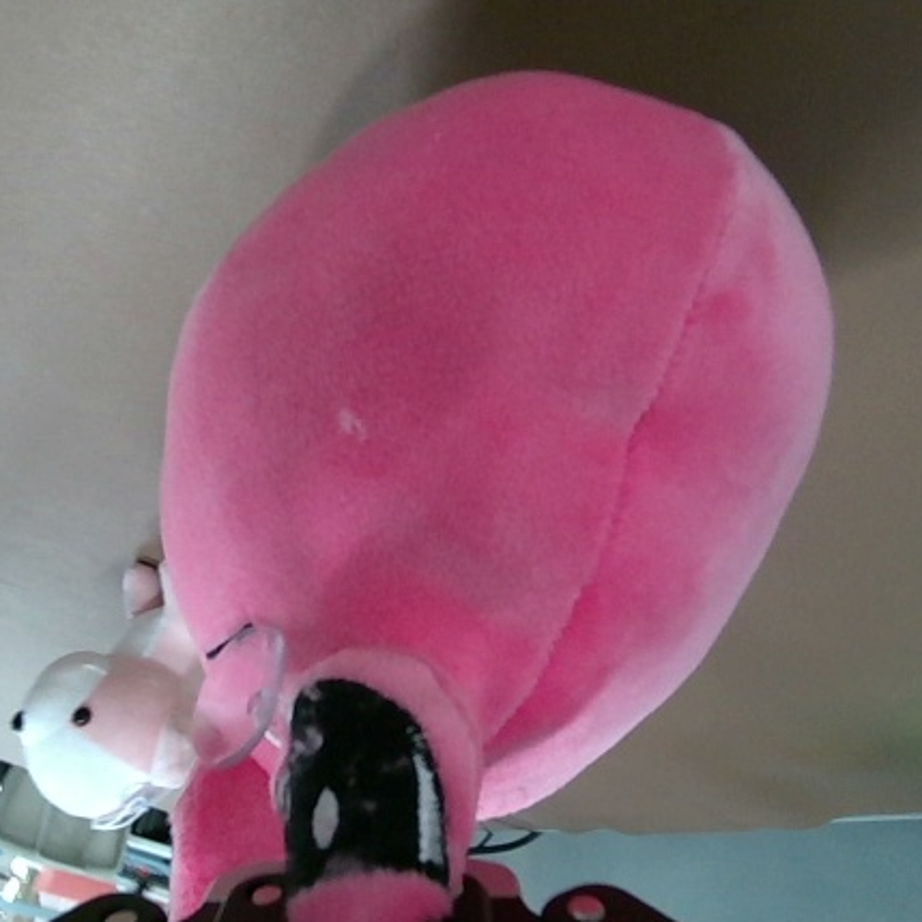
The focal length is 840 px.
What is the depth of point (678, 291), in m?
0.144
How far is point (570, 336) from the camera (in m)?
0.141
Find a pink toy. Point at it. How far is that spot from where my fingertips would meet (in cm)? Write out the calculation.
Where the fingertips would meet: at (375, 822), depth ≈ 16.4 cm
Pink toy: at (499, 381), depth ≈ 14.0 cm
Forward = object depth − fingertip depth = 14.0 − 16.4 = -2.4 cm
Right of the fingertips ≈ 2.2 cm
Down from the fingertips ≈ -8.3 cm
Distance = √(forward² + right² + down²) = √((-2.4)² + 2.2² + (-8.3)²) = 8.9 cm
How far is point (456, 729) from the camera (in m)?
0.119
